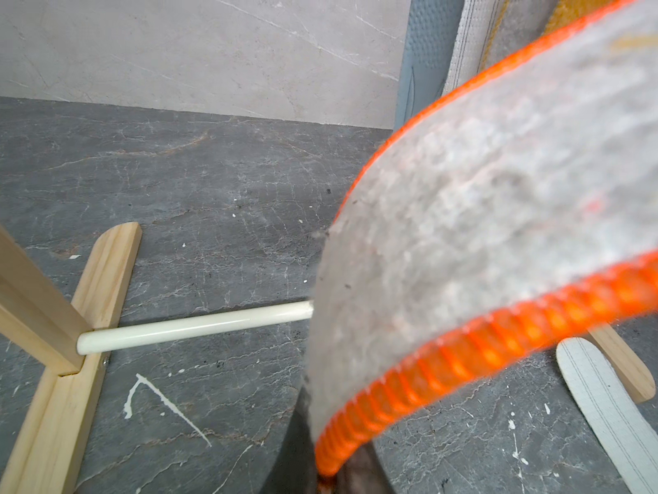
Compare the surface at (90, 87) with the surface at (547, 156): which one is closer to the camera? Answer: The surface at (547, 156).
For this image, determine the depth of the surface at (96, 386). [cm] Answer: 18.0 centimetres.
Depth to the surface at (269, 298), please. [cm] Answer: 24.4 centimetres.
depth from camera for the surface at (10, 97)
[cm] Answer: 37.6 centimetres.
